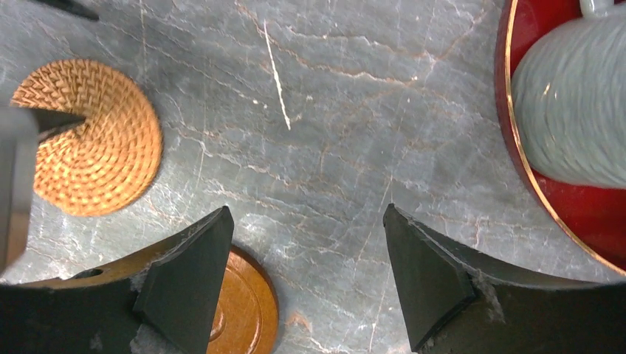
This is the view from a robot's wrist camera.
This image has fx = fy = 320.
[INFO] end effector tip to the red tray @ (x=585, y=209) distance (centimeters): 19.8
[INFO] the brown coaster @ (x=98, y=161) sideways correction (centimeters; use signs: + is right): -13.6
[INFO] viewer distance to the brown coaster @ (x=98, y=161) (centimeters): 20.5
